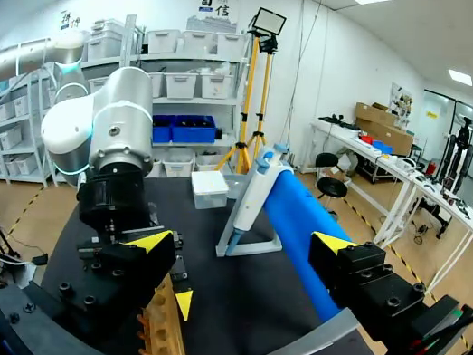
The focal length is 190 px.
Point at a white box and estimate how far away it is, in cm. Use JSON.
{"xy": [208, 184], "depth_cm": 59.0}
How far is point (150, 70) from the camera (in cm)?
176.0
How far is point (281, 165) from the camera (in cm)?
25.6
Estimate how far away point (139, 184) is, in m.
0.169
